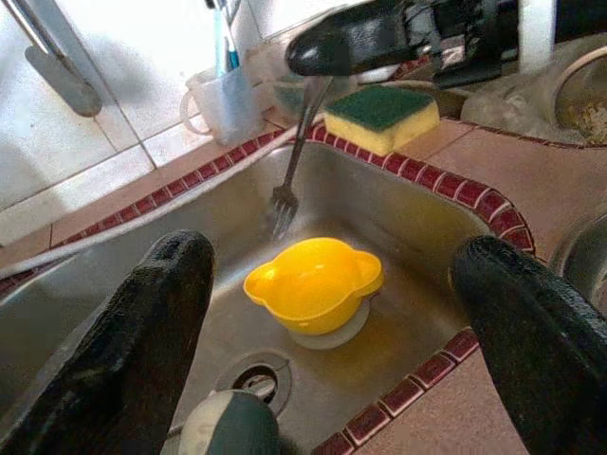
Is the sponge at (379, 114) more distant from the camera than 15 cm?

Yes

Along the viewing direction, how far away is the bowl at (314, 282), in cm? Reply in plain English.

The distance from the camera to the bowl at (314, 282) is 41.6 cm.

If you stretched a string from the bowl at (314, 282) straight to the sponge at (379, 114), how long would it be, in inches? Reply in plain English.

The distance of the bowl at (314, 282) from the sponge at (379, 114) is about 7.4 in.

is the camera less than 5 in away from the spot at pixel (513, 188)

No

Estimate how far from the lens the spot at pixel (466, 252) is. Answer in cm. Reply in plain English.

From where the picture was taken, the spot at pixel (466, 252) is about 9.6 cm away.

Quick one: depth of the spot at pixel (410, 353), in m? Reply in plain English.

Looking through the camera, the spot at pixel (410, 353) is about 0.350 m away.

